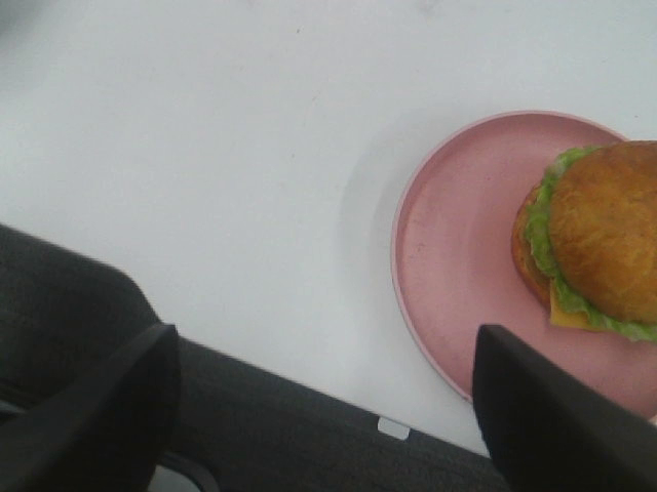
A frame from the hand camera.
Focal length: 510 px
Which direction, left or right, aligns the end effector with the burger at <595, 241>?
right
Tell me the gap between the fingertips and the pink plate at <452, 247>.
9.1 in
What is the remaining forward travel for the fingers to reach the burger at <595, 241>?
4.5 in
